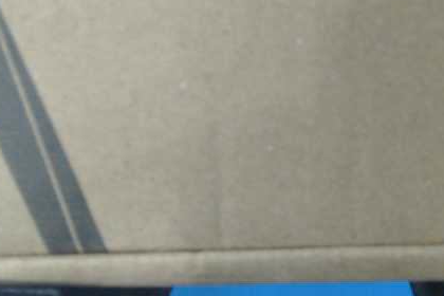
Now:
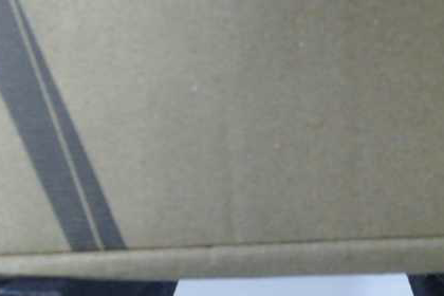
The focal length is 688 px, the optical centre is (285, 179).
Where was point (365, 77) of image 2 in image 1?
moved
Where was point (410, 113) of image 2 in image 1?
moved
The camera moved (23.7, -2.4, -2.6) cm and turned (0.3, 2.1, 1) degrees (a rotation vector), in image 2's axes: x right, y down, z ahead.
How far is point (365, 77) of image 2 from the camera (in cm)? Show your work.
In image 1: it moved, so can't triangulate
Estimated depth ~ 8.2 cm
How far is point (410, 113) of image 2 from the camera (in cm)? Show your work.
In image 1: it moved, so can't triangulate
Estimated depth ~ 8.4 cm
